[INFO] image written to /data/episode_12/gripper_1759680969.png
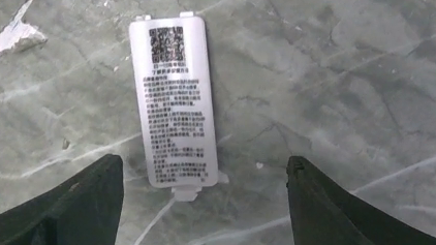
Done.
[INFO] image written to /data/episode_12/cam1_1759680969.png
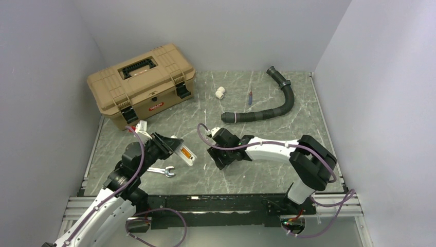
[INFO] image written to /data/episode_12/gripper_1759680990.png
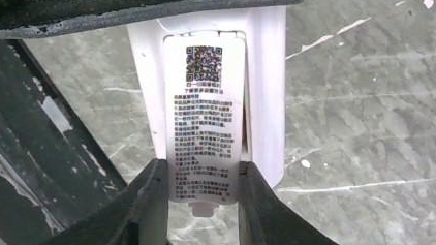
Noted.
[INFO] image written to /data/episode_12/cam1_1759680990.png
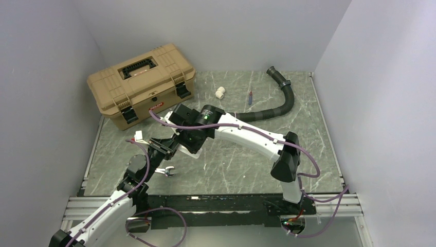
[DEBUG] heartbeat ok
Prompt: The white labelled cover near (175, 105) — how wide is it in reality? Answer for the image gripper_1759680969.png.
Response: 25 millimetres.

